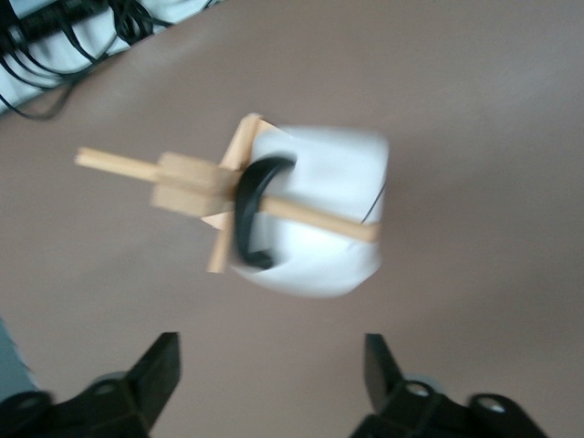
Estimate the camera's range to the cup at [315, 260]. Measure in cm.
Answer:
21.0 cm
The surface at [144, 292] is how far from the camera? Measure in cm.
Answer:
51.7 cm
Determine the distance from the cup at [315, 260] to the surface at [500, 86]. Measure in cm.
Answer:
42.0 cm
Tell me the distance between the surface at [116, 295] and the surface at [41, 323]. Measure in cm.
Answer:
12.8 cm
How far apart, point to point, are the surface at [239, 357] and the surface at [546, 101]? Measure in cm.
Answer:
55.0 cm
